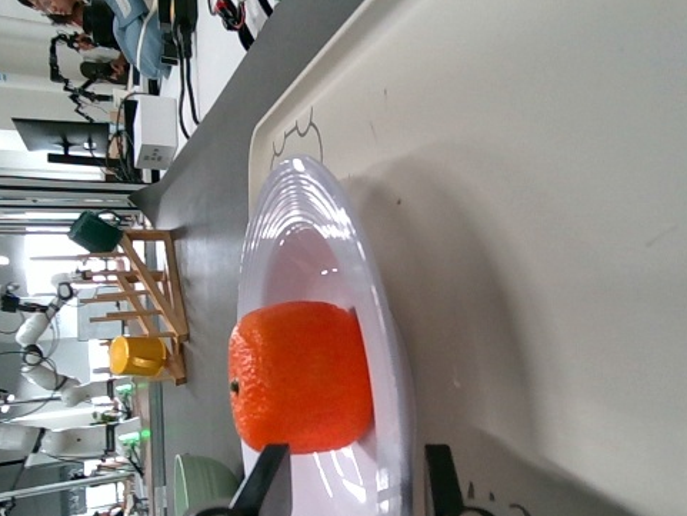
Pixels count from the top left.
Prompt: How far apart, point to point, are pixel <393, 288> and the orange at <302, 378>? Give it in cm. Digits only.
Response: 5.0

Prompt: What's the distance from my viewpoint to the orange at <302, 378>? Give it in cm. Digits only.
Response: 20.6

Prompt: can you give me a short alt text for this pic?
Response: a sideways view of an orange fruit on a pale plate by a gripper, with mugs on a wooden rack and robot arms in the background.

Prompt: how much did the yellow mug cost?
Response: i can't tell the mug's price from a photo.

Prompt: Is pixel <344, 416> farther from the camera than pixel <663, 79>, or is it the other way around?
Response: pixel <344, 416>

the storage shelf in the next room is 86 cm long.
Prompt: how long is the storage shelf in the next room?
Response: 86 cm

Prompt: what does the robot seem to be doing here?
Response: it seems to be handling a plate with an orange fruit on it, either picking it up or setting it down.

